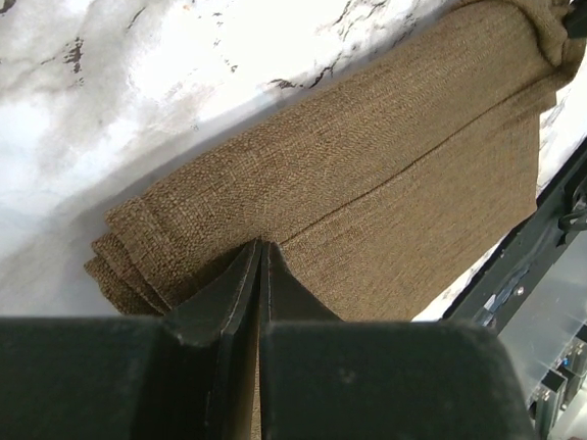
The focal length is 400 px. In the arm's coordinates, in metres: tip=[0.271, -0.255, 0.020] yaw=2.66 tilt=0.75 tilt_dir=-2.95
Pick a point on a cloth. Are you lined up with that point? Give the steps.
Cloth: at (385, 180)
Going straight down, the gripper lands at: (252, 243)
Gap right in the picture ≈ 0.065 m
Gap up in the picture ≈ 0.012 m
Picture right, in the arm's axes = (cos(yaw), sin(yaw)) = (cos(2.66), sin(2.66)) = (-0.886, 0.463)
Picture up, in the arm's axes = (-sin(yaw), cos(yaw)) = (-0.463, -0.886)
Move = gap right × picture right + gap up × picture up = 0.065 × (-0.886, 0.463) + 0.012 × (-0.463, -0.886) = (-0.063, 0.019) m
Goal = tip + move = (0.271, -0.255) + (-0.063, 0.019) = (0.208, -0.236) m
Length of the move = √((-0.063)² + 0.019²) = 0.066 m
Lined up (within 0.02 m)? 0.066 ≥ 0.02, so no
